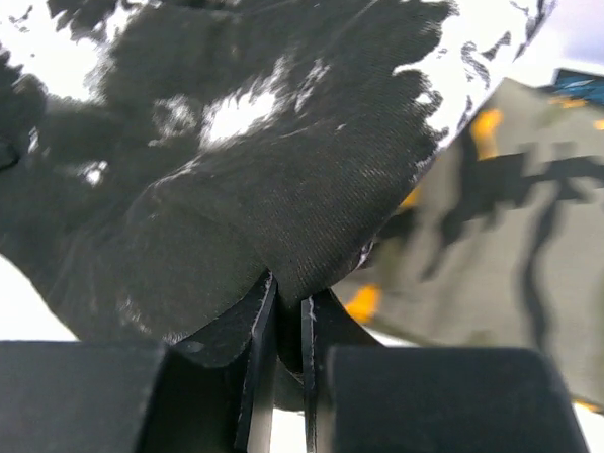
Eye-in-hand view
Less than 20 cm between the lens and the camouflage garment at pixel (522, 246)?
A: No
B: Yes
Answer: A
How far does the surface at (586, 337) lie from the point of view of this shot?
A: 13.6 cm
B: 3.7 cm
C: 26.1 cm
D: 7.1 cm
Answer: C
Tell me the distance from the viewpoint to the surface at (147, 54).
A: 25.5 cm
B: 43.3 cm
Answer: A
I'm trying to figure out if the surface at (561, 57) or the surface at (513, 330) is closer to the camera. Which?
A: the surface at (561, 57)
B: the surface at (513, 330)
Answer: B
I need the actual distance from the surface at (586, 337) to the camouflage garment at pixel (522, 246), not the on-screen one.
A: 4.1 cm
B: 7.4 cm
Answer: B
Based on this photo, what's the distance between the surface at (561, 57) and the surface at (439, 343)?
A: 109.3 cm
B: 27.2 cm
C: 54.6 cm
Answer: B
